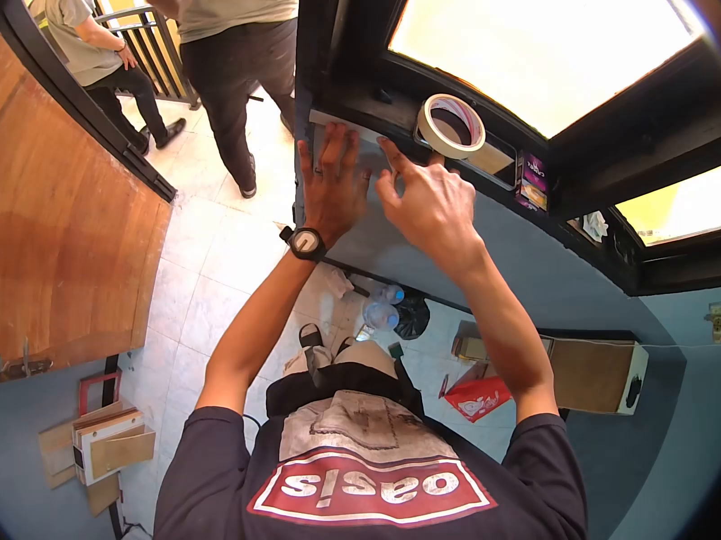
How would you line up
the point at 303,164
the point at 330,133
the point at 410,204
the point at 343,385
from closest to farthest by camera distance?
the point at 410,204
the point at 330,133
the point at 303,164
the point at 343,385

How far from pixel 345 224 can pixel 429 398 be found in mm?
1389

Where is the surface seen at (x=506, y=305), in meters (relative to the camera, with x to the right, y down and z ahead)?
(0.166, 0.040, 0.283)

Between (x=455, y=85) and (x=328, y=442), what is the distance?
0.465 m

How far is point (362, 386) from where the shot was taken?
50.6 cm

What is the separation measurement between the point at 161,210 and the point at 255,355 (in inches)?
50.37

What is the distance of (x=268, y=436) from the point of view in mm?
303

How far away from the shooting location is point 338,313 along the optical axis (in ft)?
4.646

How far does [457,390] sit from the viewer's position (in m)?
1.363

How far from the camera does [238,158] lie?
3.618 ft

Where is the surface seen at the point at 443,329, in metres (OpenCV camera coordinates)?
(0.467, 0.330, 1.491)

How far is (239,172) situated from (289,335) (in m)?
0.837

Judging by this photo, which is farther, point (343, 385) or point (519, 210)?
point (343, 385)

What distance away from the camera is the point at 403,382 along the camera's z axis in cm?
58.5

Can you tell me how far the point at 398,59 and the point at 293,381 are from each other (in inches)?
23.58

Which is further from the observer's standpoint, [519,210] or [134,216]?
[134,216]

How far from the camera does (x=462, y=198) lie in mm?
281

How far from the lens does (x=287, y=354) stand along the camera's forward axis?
1326 millimetres

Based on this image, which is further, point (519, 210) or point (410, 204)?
point (519, 210)

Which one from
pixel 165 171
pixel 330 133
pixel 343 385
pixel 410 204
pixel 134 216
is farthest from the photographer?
pixel 165 171

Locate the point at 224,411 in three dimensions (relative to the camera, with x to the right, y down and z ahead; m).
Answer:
(-0.152, 0.163, 0.261)

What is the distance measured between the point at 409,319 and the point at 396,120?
1173 mm

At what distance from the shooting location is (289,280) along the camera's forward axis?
1.278ft
